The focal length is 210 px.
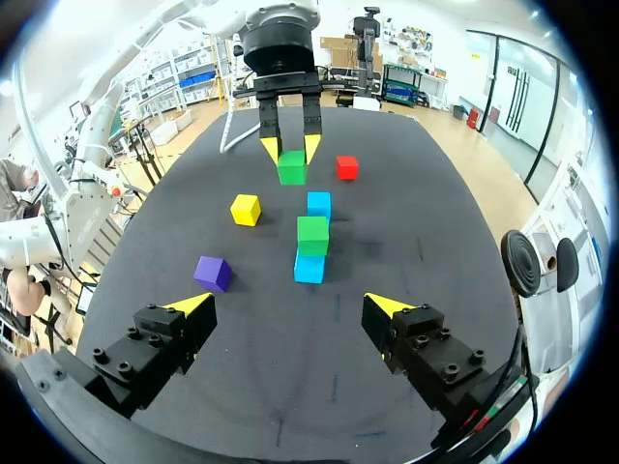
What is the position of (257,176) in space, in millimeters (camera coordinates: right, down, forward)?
(-68, -87, 355)

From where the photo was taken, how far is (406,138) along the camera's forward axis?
1.450ft

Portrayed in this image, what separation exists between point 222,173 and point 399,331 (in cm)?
38.3

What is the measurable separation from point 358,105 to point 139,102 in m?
2.89

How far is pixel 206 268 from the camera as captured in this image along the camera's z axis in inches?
8.09

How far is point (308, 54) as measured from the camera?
0.14 meters

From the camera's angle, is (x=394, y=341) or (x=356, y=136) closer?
(x=394, y=341)

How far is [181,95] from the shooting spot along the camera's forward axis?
3.34 meters

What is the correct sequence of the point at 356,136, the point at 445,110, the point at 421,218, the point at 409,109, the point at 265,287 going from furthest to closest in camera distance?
1. the point at 445,110
2. the point at 409,109
3. the point at 356,136
4. the point at 421,218
5. the point at 265,287

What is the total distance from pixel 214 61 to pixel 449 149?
441.3cm

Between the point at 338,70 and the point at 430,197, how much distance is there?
366.1cm

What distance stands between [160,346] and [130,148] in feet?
12.54

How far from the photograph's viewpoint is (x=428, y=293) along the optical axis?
19.9cm

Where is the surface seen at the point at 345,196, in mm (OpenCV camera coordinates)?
(77, -44, 310)

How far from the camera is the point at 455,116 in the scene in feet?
9.36

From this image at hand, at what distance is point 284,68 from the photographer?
6.79 inches

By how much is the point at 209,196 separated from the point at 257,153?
0.15 meters

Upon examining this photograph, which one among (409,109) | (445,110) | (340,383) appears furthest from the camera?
(445,110)

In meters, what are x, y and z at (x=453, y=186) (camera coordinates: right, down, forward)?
(0.320, -0.079, 0.321)

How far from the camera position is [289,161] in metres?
0.23

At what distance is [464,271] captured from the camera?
0.681ft

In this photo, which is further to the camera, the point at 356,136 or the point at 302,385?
the point at 356,136

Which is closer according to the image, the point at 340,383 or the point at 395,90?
the point at 340,383
